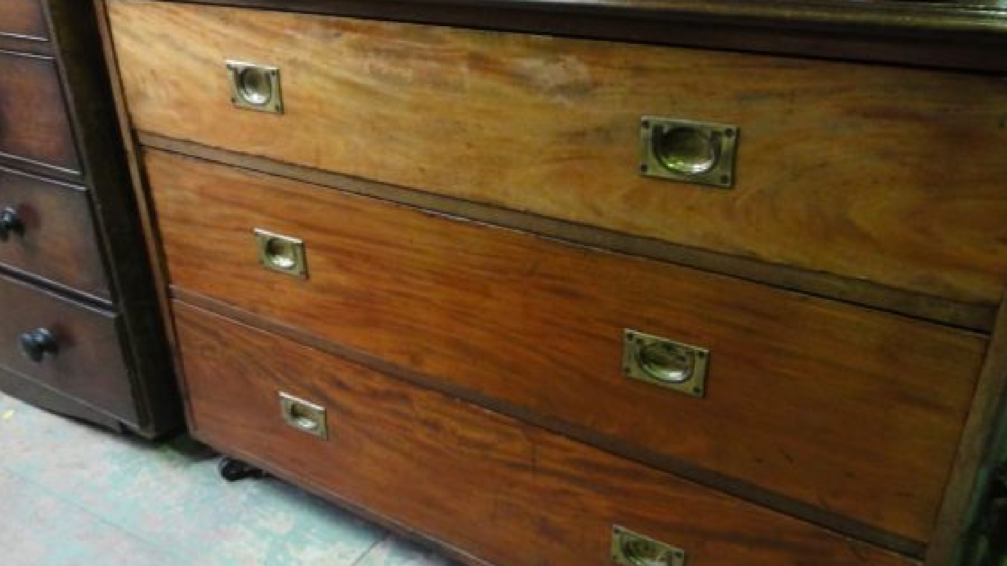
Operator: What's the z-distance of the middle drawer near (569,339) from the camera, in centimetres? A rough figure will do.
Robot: 103 centimetres.
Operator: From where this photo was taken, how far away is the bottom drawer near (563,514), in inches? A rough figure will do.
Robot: Estimated at 45 inches.
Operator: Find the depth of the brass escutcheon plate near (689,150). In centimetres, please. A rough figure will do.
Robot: 90 centimetres or so.
